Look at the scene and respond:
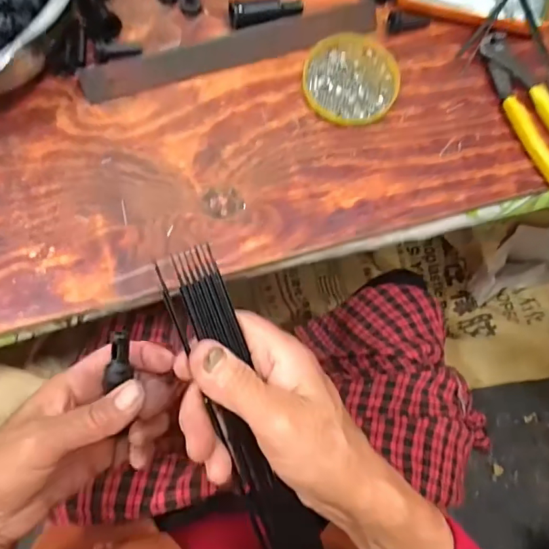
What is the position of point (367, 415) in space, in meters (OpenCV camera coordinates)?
(0.101, 0.152, 0.511)

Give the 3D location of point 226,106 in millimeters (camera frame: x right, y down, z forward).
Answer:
(-42, -146, 410)

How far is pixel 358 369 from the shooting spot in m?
0.56

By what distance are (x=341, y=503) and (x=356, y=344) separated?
0.34 metres

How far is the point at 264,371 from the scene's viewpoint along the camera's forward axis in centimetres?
26.5

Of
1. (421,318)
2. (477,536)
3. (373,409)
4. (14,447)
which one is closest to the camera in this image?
(14,447)

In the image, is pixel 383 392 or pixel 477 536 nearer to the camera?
pixel 383 392

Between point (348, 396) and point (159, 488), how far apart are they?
0.22 meters

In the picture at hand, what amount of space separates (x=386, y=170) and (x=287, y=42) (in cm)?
14.6

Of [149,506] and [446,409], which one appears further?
[446,409]

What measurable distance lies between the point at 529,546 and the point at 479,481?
0.494 ft

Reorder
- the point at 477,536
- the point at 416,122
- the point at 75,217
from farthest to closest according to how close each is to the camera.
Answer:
the point at 477,536
the point at 416,122
the point at 75,217

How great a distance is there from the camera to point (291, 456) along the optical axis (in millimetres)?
238

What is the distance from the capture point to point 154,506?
41.9 centimetres

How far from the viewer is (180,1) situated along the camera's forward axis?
429 mm

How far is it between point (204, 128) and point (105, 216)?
0.365ft

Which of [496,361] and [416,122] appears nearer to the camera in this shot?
[416,122]

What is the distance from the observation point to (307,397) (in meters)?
0.25

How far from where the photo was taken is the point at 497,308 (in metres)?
1.13

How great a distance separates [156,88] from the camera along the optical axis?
16.00 inches

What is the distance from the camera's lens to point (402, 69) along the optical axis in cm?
42.9

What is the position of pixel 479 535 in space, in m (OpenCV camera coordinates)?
(0.443, 0.563, 1.020)

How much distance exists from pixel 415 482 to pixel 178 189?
363mm
